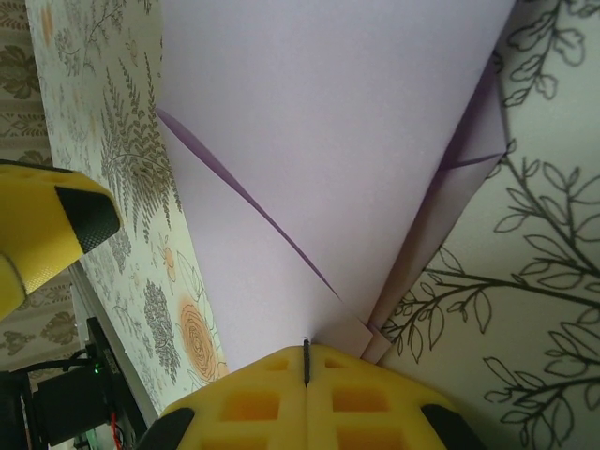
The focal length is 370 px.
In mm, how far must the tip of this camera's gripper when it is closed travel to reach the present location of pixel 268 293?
23

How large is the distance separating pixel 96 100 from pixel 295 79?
22.9 cm

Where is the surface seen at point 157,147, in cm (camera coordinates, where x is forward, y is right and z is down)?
(16.8, -6.7, -3.5)

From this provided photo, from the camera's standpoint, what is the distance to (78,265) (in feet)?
1.719

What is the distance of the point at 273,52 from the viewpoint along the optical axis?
0.272 ft

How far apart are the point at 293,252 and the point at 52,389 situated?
0.382 metres

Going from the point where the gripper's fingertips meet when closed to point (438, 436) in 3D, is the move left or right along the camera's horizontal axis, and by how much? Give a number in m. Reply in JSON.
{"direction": "right", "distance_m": 0.019}

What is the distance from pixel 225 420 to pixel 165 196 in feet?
0.419

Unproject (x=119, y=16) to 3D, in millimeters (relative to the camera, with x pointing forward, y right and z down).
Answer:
(179, -91, -103)

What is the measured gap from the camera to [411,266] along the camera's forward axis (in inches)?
2.73

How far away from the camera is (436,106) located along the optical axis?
0.058m

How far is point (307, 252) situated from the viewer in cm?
8.7

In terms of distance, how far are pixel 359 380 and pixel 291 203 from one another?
42 millimetres

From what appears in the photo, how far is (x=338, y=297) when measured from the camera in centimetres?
8.3

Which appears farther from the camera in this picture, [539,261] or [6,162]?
[6,162]

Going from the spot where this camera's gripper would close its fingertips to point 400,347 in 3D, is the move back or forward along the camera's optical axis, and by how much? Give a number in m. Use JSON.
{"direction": "back", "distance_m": 0.018}

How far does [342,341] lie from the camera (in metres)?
0.086

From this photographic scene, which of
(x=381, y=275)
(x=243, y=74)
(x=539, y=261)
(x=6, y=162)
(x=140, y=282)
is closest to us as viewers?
(x=539, y=261)

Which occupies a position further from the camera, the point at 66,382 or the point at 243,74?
the point at 66,382

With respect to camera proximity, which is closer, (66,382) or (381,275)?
(381,275)

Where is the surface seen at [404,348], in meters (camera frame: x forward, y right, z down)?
(0.074, 0.021, 0.025)

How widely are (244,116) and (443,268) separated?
2.52 inches

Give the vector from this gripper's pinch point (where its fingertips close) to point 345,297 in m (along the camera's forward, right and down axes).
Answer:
(-0.011, 0.008, -0.019)

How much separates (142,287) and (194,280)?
93 mm

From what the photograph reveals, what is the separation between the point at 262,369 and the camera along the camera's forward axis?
0.251 ft

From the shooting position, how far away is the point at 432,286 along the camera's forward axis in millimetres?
67

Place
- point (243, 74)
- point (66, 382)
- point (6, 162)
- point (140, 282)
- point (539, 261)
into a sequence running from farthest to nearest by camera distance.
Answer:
point (66, 382) > point (140, 282) > point (6, 162) > point (243, 74) > point (539, 261)
